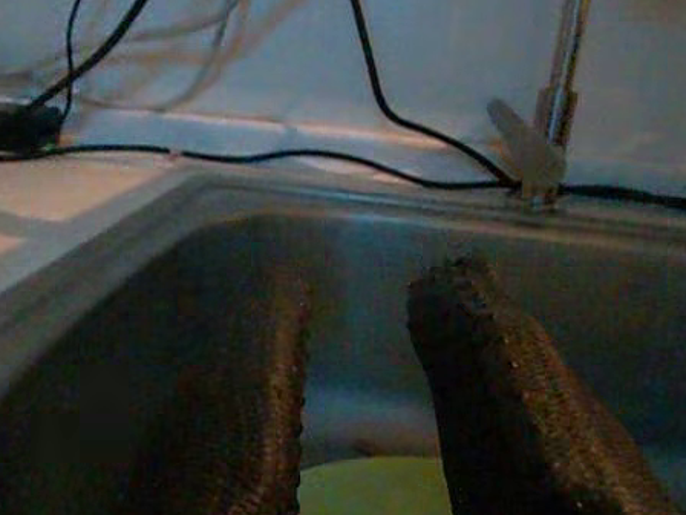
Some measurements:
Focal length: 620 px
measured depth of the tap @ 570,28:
42 cm.
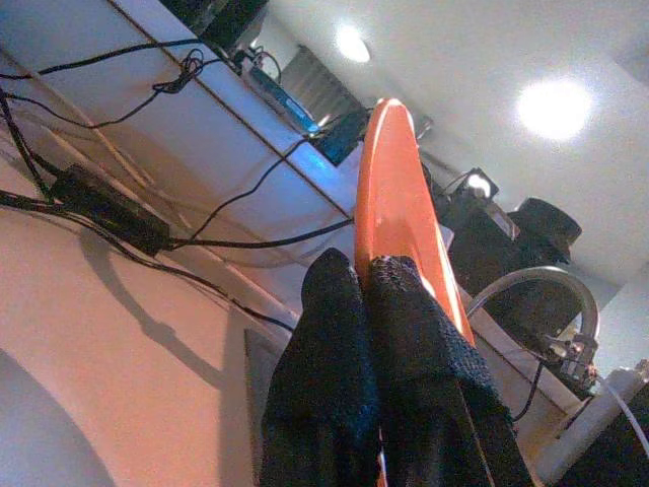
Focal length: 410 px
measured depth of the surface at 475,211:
77 cm.
